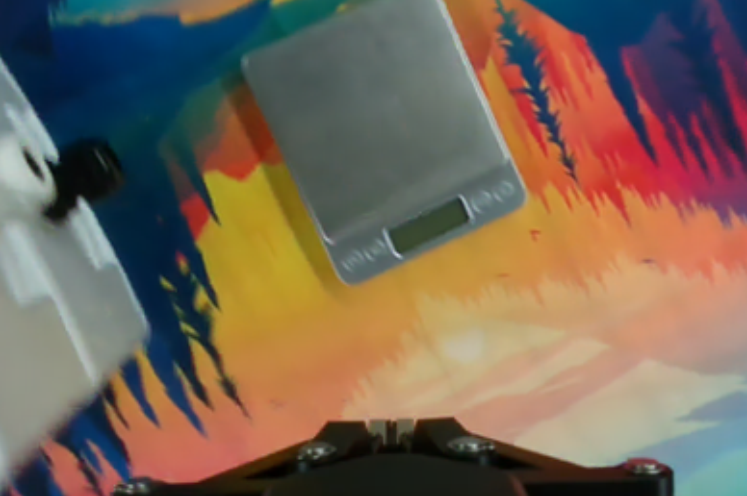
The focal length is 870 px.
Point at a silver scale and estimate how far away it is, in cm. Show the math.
Location: (366, 87)
Endpoints: (335, 18), (436, 245)
Apparent size = √((436 − 335)² + (245 − 18)²) = 248 px
Real size ≈ 11.3 cm
Depth = focal length × real size ÷ apparent size = 870 × 11.3 ÷ 248 = 39.6 cm
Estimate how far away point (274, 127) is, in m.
0.397
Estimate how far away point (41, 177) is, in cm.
26.2
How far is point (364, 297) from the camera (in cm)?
41.2
